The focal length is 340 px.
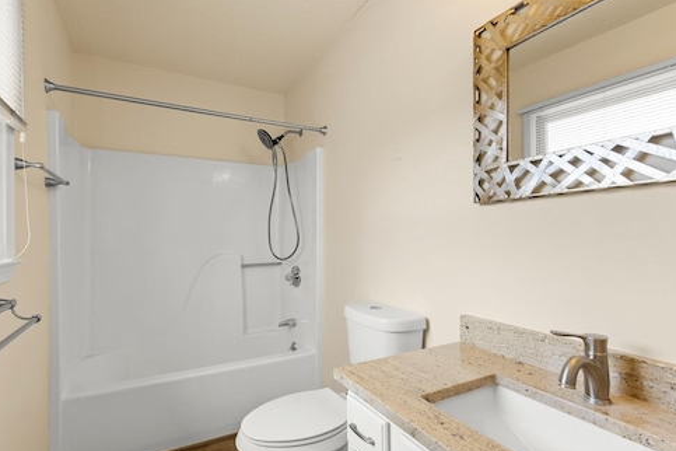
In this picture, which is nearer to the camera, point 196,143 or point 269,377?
point 269,377

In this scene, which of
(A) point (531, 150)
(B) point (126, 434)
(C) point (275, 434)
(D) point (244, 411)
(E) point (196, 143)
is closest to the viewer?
(A) point (531, 150)

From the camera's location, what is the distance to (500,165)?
43.3 inches

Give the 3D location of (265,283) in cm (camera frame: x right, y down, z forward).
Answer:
(-61, 48, 271)

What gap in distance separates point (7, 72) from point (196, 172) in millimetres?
1384

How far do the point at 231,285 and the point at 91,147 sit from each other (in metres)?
1.33

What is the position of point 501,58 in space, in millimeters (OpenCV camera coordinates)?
(514, -527, 1121)

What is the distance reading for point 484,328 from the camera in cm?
111

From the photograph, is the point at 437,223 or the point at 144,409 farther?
the point at 144,409

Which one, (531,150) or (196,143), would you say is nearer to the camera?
(531,150)

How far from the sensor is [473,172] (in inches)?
46.9

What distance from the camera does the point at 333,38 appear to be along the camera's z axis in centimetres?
208

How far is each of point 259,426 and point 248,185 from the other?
1.83 meters

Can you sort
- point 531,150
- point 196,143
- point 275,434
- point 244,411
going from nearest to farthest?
point 531,150, point 275,434, point 244,411, point 196,143

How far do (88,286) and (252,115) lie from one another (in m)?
1.70

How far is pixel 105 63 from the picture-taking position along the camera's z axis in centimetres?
225

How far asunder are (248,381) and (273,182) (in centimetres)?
148

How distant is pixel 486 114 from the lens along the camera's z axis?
1.16 meters

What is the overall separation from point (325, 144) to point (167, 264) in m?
1.40

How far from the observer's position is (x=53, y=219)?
1.59 metres

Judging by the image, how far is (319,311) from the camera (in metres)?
2.17

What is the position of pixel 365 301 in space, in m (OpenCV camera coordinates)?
(0.13, 0.39, 1.69)

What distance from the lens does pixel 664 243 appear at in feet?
2.59
